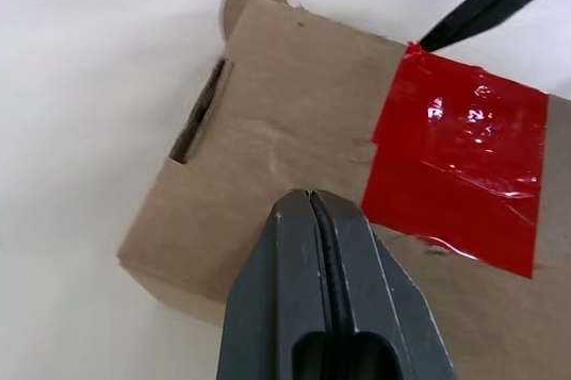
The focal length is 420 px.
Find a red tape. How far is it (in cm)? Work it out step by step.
Location: (459, 136)
Edges: (377, 127), (540, 186)
Apparent span = √((540 − 377)² + (186 − 127)²) = 173 px
Real span ≈ 4.6 cm
Distance = focal length × real span ÷ apparent span = 420 × 4.6 ÷ 173 = 11.2 cm
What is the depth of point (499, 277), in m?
0.099
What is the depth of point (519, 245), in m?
0.103
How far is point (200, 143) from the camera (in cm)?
10.8
